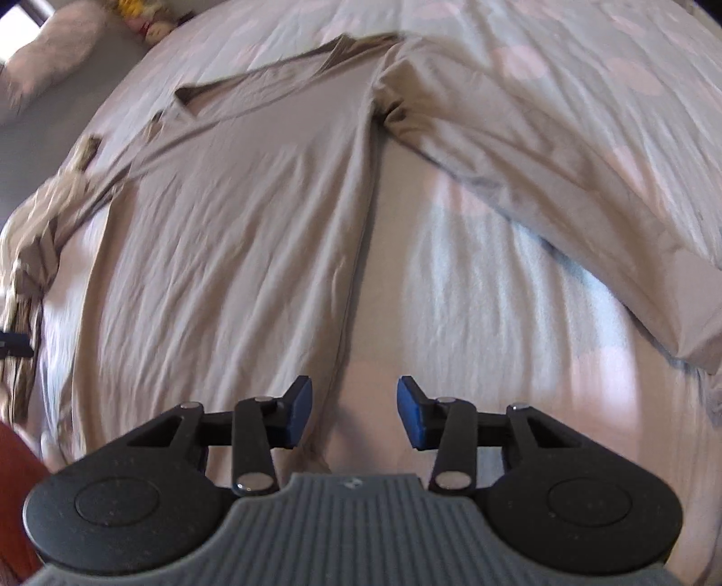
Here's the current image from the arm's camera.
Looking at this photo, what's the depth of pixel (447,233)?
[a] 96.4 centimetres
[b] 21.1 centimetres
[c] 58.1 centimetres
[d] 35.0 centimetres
[b]
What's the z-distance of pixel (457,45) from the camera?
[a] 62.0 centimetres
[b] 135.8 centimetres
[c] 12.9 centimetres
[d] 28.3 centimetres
[d]
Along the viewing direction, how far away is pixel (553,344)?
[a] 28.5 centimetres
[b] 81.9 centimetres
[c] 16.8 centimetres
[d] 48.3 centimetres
[c]
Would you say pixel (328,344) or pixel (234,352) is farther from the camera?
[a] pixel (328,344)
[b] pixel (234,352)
[b]
